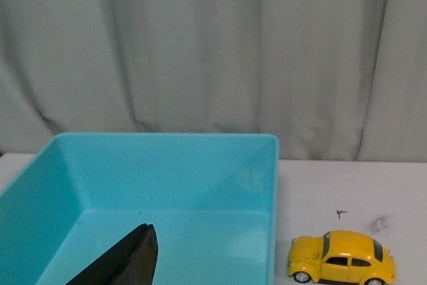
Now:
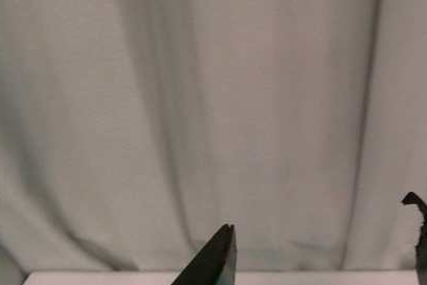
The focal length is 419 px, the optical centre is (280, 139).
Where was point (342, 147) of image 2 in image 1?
[246, 33]
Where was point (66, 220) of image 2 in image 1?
[36, 95]
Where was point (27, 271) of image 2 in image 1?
[2, 151]
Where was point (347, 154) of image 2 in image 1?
[251, 40]
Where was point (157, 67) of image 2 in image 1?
out of view
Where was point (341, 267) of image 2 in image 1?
hidden
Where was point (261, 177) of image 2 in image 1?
[185, 55]
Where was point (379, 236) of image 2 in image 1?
[283, 120]
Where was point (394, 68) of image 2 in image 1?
out of view
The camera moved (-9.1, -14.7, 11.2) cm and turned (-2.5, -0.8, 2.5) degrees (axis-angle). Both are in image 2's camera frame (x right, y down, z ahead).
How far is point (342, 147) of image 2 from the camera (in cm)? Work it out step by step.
Match in image 1: (246, 33)
Lens distortion: small
Corrected for the turn = (246, 33) rotated by (2.5, 0.8, -2.5) degrees = (246, 15)
Shift in y = 15 - 147 = -132 px
Pixels from centre = 15 - 139 = -124 px
Depth = (focal length · move down - pixels from centre · move ahead) / shift = (419 · (-14.7) - (-124) · 11.2) / (-132) = (-6159.3 - (-1388.8)) / (-132) = -4770.5 / (-132) = 36.1 cm
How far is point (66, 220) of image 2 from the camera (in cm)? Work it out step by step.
Match in image 1: (36, 95)
Lens distortion: small
Corrected for the turn = (36, 95) rotated by (2.5, 0.8, -2.5) degrees = (41, 87)
Shift in y = 87 - 220 = -133 px
Pixels from centre = 87 - 139 = -52 px
Depth = (focal length · move down - pixels from centre · move ahead) / shift = (419 · (-14.7) - (-52) · 11.2) / (-133) = (-6159.3 - (-582.4)) / (-133) = -5576.9 / (-133) = 41.9 cm
